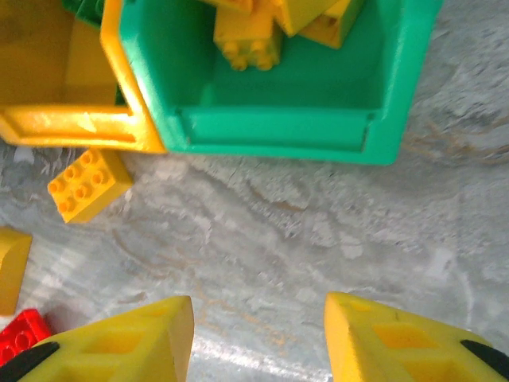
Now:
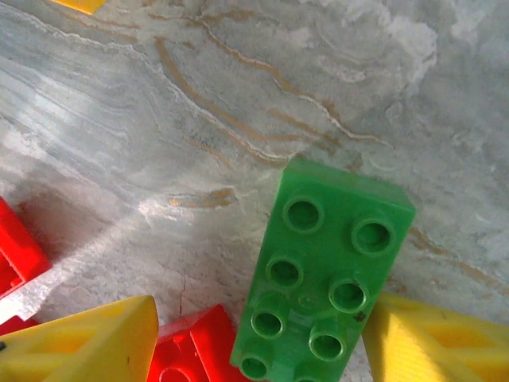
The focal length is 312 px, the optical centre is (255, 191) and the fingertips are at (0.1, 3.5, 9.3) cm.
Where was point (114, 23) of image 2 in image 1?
[96, 224]
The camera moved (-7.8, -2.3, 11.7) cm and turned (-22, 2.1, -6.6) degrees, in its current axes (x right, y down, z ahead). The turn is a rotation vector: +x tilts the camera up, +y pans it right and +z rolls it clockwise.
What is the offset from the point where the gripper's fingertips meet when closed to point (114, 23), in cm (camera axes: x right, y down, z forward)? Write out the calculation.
Match in image 1: (96, 224)
Lens distortion: too large to triangulate
Depth ≈ 9.3 cm
Right of the camera ≈ -4.3 cm
Down from the camera ≈ -5.1 cm
From the fingertips = (right, down, depth) − fingertips = (-4.3, -5.1, 9.3) − (0.1, 3.5, 9.3) = (-4.4, -8.6, 0.0) cm
Between the fingers? no
